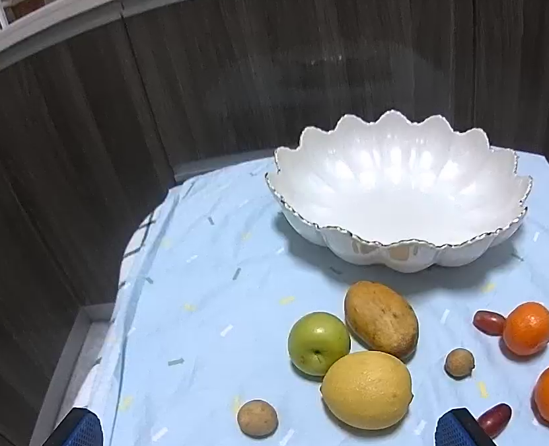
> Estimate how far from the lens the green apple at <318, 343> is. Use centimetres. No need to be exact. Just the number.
28
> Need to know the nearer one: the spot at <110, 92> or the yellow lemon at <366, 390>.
yellow lemon at <366, 390>
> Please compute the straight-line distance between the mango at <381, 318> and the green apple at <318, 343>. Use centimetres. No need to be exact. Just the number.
6
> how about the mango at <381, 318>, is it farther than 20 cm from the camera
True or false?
true
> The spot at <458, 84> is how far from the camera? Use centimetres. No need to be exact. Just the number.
65
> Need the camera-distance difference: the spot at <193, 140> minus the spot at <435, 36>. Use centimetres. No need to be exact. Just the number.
12
